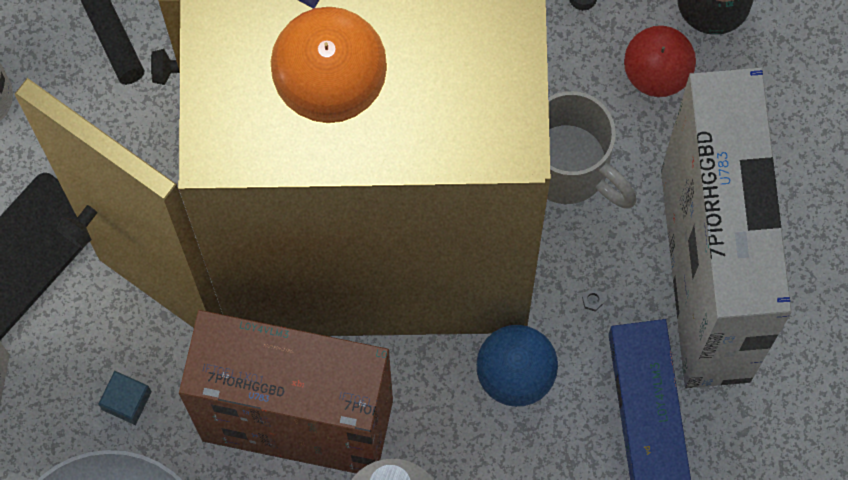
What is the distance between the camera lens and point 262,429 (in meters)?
2.162

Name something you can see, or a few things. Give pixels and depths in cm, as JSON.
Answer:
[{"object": "nut", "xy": [597, 295], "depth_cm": 231.2}, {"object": "ball", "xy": [517, 365], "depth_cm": 223.7}]

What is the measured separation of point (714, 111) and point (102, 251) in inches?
20.66

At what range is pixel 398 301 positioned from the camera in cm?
218.5

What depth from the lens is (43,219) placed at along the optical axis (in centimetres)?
232.7

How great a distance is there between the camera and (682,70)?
7.594ft

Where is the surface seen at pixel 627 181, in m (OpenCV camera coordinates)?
(0.165, -0.047, 2.262)

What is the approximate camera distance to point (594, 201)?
233.7cm

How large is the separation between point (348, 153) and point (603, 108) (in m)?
0.461

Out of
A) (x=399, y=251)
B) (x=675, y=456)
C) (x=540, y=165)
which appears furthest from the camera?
(x=675, y=456)

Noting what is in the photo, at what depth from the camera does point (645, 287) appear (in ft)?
7.611

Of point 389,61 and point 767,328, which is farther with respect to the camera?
point 767,328

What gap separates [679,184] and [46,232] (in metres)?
0.531

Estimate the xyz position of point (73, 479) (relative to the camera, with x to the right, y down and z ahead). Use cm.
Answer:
(-28.3, 19.3, 225.3)

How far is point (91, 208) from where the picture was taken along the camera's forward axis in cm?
208.2

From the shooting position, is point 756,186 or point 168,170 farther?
point 168,170

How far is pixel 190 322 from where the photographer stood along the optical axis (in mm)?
2291

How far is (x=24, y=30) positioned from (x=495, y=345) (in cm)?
49.4
